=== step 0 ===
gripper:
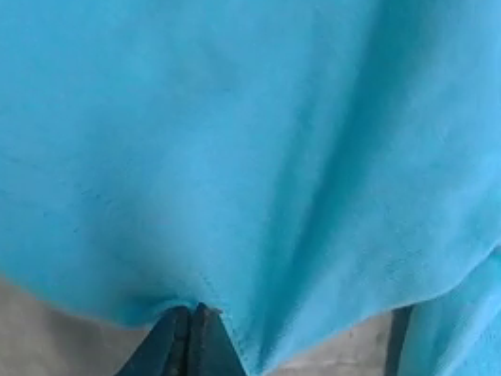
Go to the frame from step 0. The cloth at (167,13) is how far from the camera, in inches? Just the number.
5.5

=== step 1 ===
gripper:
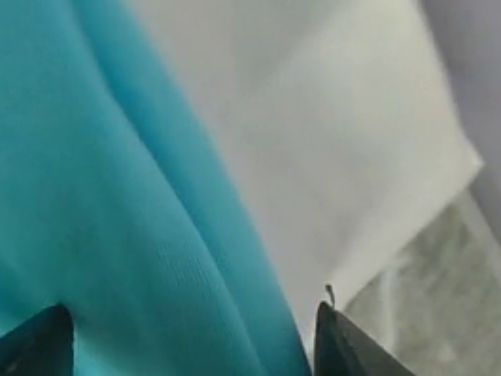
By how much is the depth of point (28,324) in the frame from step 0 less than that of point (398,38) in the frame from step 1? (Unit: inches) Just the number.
2.6

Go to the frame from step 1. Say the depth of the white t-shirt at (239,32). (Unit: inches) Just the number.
7.2

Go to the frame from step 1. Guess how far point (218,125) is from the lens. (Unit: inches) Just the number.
7.4

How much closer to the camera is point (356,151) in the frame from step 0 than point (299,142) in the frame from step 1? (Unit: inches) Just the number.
2.1

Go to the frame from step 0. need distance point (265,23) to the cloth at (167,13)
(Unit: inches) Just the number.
0.7

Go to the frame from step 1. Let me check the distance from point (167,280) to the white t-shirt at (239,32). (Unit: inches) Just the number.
2.7

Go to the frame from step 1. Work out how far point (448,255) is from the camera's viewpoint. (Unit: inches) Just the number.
10.9

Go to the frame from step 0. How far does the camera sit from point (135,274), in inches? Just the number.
5.9

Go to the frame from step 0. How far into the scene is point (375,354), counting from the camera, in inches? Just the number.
6.7

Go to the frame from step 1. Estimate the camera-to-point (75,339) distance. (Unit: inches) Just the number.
5.9

